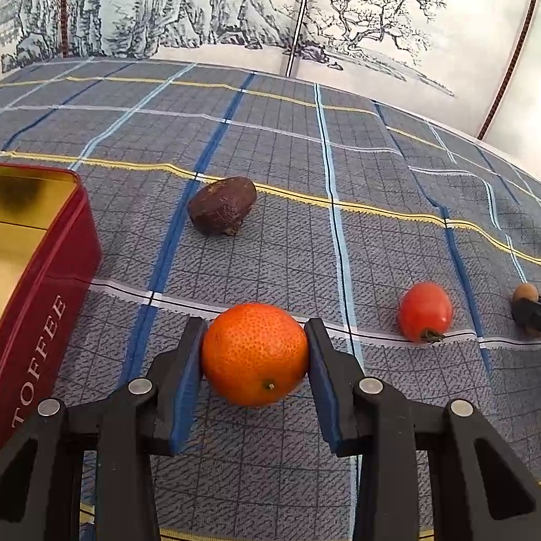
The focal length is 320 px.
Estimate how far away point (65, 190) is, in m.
0.141
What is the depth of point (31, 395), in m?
0.089
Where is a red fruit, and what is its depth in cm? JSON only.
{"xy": [426, 310], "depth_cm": 14.4}
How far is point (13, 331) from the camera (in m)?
0.081
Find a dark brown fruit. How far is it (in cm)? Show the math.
Pixel: (220, 206)
Endpoints: (203, 232), (236, 176)
Size in pixels = √((236 - 203)² + (232 - 176)²) = 65 px
True size ≈ 3.8 cm
Distance from the camera = focal length × true size / size in pixels = 320 × 3.8 / 65 = 18.7 cm
